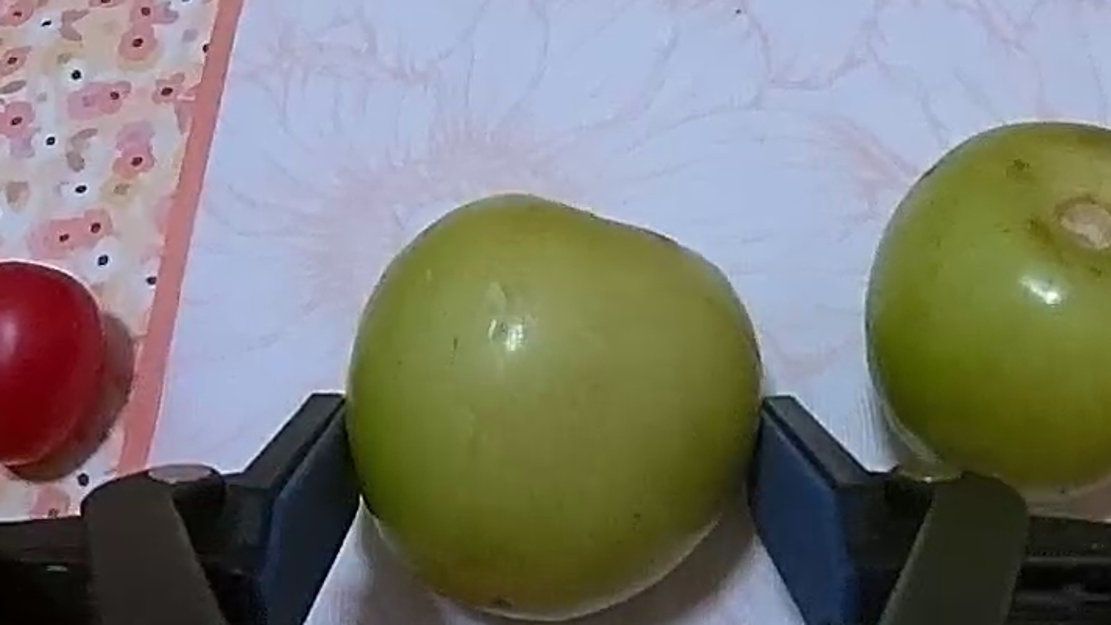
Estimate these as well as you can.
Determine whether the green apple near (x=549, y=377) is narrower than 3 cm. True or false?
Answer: false
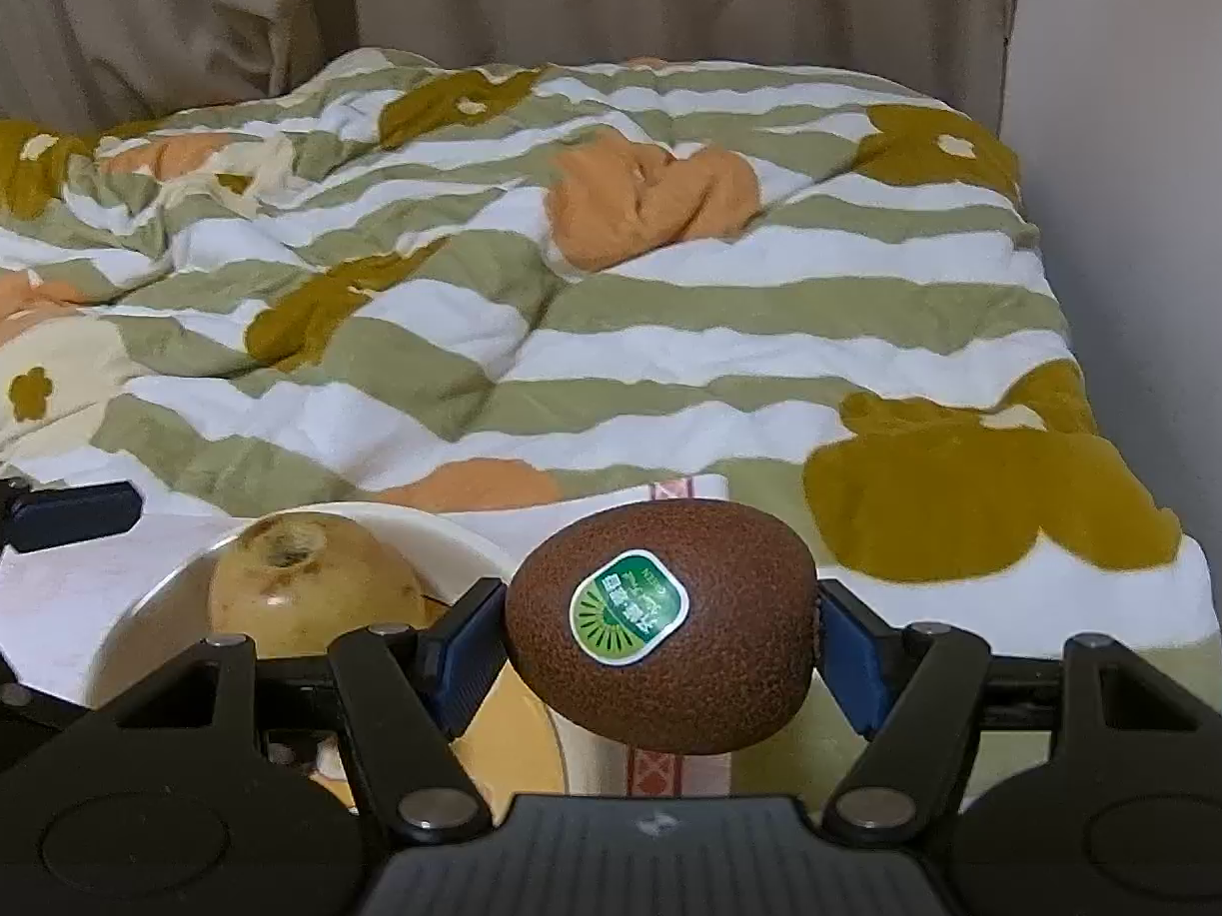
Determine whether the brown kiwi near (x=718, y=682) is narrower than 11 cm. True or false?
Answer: true
